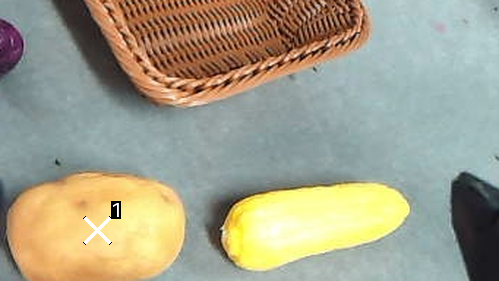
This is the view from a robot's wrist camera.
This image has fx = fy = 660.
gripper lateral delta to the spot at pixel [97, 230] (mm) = left 65
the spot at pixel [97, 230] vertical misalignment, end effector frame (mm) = down 118
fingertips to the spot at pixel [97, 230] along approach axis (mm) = 161
